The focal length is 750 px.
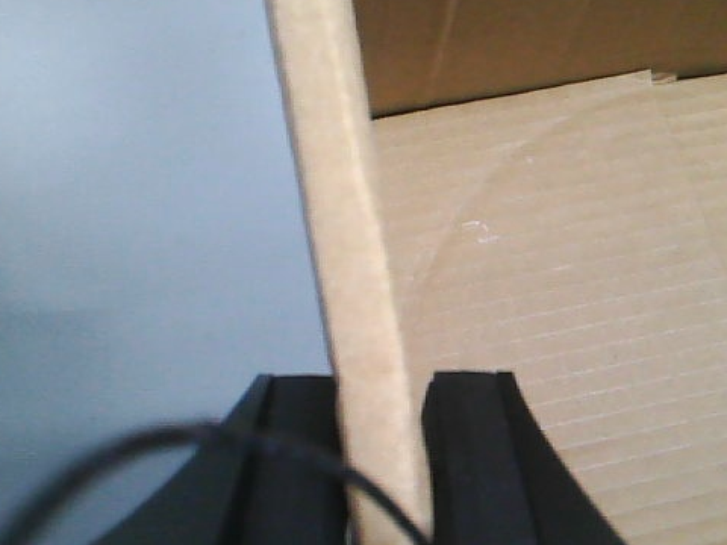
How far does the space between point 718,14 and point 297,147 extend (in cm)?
26.2

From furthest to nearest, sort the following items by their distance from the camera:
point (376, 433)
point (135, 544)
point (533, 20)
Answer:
point (533, 20), point (376, 433), point (135, 544)

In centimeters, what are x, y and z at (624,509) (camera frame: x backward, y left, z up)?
(-28.0, -9.5, -8.6)

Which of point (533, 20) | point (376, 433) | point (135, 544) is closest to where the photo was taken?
point (135, 544)

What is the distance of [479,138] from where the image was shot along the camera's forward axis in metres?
0.325

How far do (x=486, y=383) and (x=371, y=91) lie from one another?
0.727 ft

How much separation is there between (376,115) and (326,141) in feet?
0.757

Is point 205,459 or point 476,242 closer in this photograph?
point 205,459

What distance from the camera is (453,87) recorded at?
1.033 feet

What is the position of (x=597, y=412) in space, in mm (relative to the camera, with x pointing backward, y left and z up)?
(-290, -89, -53)

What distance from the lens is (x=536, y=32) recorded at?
0.289 m

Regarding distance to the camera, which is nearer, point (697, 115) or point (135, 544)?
point (135, 544)

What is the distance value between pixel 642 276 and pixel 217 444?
0.841 feet

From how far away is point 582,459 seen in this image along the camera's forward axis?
0.929ft

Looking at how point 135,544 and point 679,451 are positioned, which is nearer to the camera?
point 135,544

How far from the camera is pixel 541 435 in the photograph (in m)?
0.098

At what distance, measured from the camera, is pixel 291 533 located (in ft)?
0.269

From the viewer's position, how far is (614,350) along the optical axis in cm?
29.9

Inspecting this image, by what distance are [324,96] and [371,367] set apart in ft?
0.129

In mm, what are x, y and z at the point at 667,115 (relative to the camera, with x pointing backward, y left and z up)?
(-336, -139, 72)

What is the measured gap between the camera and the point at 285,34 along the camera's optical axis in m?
0.108

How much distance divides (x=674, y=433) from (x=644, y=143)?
0.413 ft

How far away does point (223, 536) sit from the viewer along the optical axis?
7.4cm
